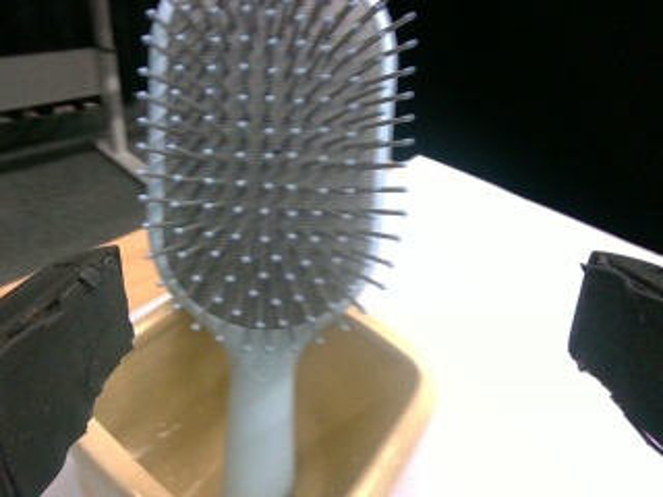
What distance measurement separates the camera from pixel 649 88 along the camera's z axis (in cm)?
61.7

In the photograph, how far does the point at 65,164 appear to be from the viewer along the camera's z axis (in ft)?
5.169

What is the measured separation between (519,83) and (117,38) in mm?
1628

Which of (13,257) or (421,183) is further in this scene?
(13,257)

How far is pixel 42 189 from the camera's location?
1.445 metres

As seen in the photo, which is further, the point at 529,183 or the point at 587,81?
the point at 529,183

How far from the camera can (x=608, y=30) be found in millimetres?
622

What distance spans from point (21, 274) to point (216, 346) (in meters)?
1.244

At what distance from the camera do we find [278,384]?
13.8 centimetres

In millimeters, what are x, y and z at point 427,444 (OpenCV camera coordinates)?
(50, 102, 237)

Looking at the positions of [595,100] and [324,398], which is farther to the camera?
[595,100]

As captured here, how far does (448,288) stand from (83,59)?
60.33 inches

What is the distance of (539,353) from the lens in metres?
0.302

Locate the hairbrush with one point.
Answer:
[270, 174]

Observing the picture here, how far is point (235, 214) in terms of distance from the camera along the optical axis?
104 mm

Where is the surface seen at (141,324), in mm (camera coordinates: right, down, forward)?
(-57, 23, 131)

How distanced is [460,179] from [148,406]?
0.412 m

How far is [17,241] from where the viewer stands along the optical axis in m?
1.235
